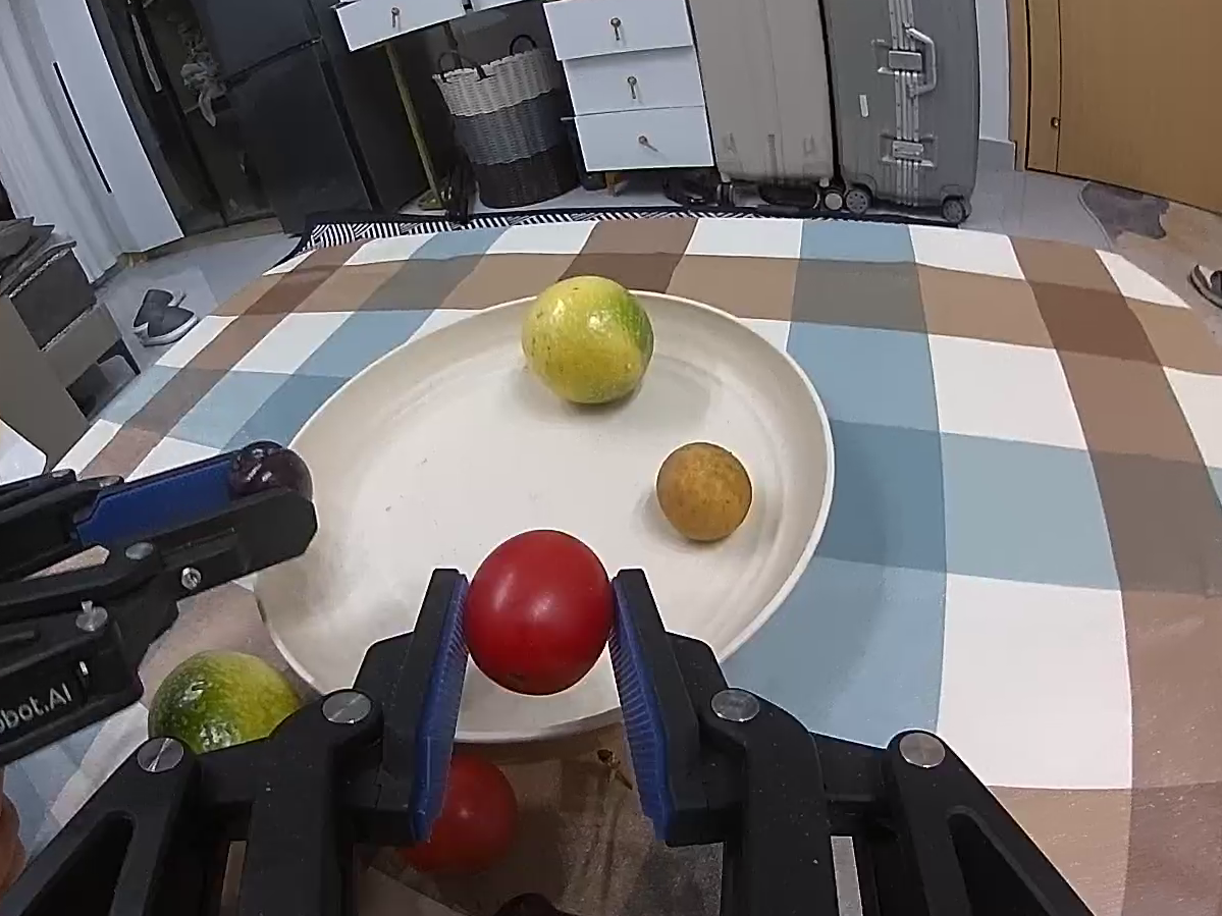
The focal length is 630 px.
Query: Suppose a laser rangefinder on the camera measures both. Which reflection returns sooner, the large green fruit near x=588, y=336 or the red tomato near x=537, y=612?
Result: the red tomato
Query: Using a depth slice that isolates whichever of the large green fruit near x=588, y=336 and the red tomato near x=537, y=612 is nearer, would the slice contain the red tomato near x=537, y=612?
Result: yes
